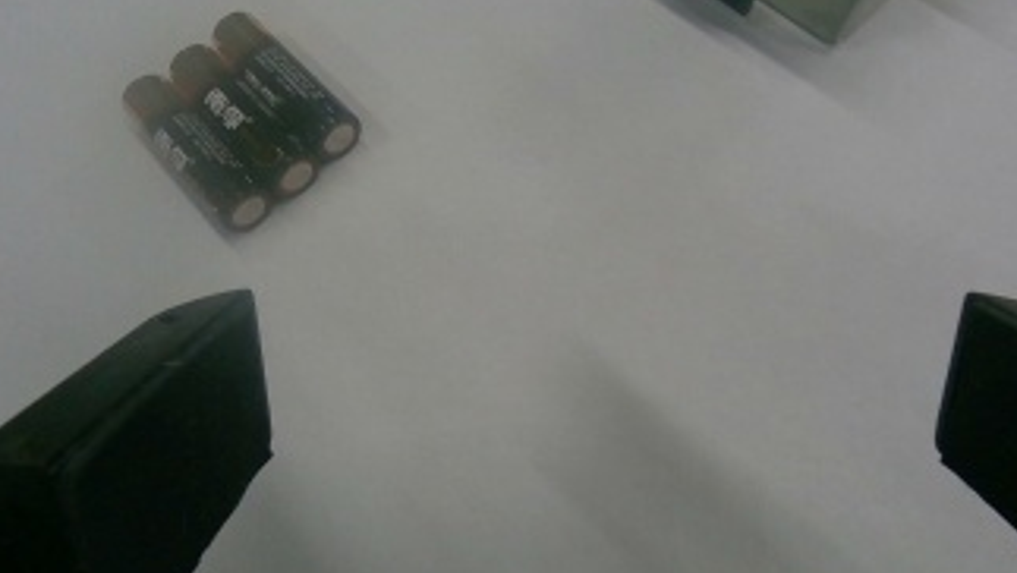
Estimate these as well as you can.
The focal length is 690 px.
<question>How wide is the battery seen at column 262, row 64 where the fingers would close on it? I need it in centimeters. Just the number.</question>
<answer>1.3</answer>
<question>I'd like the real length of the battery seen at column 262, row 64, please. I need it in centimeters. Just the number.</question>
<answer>5.0</answer>
